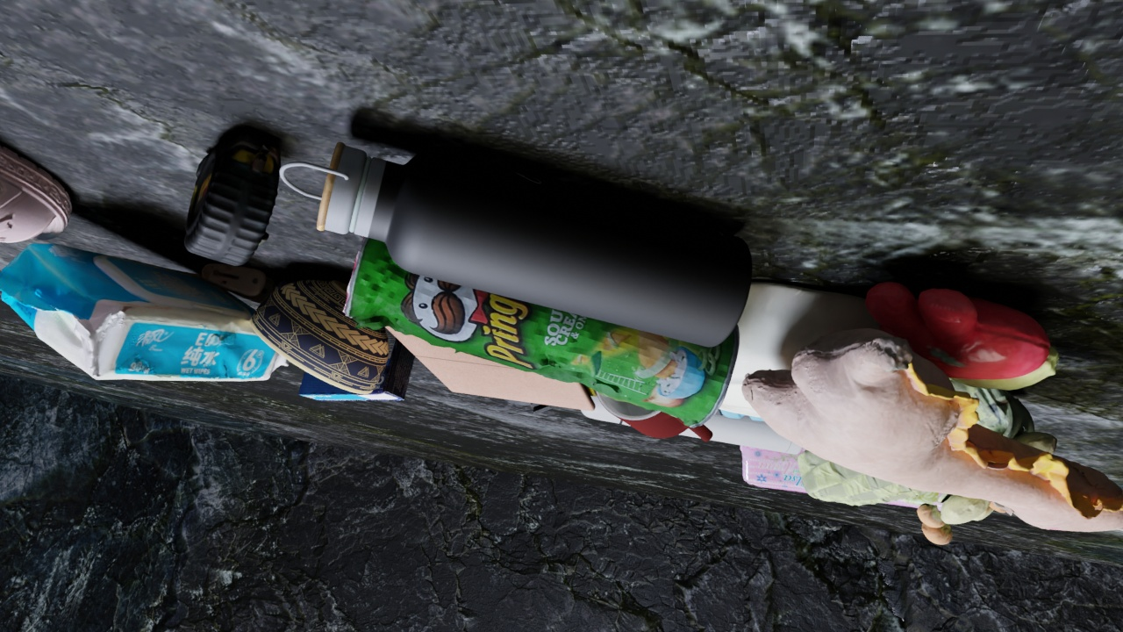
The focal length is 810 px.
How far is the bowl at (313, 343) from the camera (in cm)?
65.5
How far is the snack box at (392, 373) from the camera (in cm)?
76.2
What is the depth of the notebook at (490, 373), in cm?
66.5
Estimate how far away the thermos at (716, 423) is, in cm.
81.5
